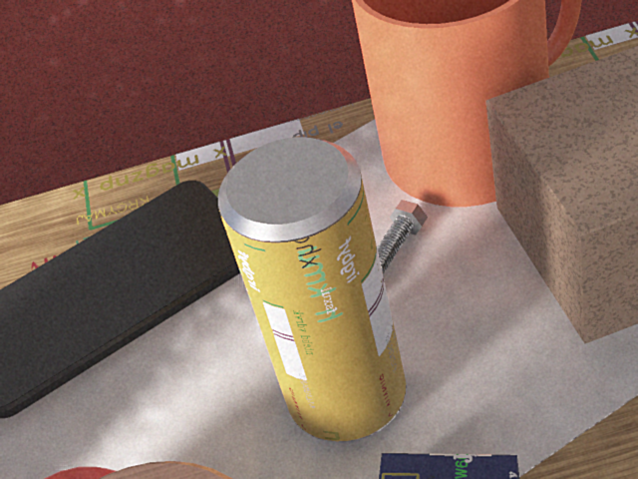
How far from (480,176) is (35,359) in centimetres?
23.1

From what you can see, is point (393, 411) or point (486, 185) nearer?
point (393, 411)

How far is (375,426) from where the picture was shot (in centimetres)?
49.6

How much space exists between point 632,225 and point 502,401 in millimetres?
94

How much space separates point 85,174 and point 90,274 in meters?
1.223

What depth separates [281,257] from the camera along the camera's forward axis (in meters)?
0.415

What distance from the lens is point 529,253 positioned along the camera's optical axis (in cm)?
55.0

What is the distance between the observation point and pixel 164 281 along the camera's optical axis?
576 millimetres

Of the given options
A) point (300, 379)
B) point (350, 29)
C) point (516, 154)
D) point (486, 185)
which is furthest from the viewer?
point (350, 29)

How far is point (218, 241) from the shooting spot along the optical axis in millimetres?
589

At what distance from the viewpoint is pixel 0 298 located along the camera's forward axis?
0.589m

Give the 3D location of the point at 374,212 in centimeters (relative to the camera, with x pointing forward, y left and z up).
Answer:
(59.5, -2.8, 1.4)

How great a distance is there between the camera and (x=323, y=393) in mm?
474

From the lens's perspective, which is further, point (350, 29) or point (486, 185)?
point (350, 29)

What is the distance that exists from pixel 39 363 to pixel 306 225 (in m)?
0.204

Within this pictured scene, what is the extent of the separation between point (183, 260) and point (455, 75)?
0.537ft

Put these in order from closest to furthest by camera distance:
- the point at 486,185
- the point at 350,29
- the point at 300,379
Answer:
the point at 300,379 < the point at 486,185 < the point at 350,29

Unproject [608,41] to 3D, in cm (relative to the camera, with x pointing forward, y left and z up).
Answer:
(65.4, -16.1, 11.0)

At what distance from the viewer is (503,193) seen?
0.557m

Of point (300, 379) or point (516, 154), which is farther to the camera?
point (516, 154)

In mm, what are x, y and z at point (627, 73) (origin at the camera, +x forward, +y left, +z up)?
(525, -138, 74)

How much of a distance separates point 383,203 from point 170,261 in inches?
4.37

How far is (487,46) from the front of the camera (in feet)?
1.696
